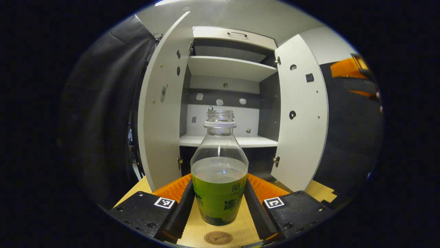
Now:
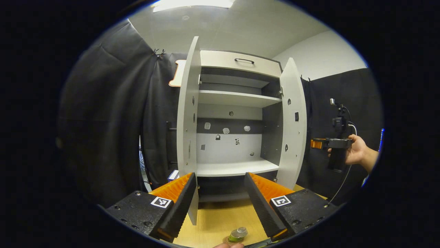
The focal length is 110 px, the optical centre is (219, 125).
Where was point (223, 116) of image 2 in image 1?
[216, 87]
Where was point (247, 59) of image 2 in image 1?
[240, 33]
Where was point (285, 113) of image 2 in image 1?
[283, 81]
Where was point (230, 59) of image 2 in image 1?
[222, 32]
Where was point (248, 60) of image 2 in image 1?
[241, 33]
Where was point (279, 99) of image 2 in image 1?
[276, 68]
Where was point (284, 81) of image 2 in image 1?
[282, 50]
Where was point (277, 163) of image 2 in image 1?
[276, 139]
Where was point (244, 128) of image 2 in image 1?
[240, 100]
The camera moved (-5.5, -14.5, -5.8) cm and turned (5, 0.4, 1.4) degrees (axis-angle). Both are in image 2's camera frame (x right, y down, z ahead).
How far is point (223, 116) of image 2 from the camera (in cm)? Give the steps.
Match in image 1: (216, 87)
Lens distortion: too large to triangulate
Depth ≈ 76.0 cm
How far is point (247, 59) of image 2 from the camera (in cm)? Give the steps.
Match in image 1: (240, 33)
Lens distortion: too large to triangulate
Depth ≈ 50.7 cm
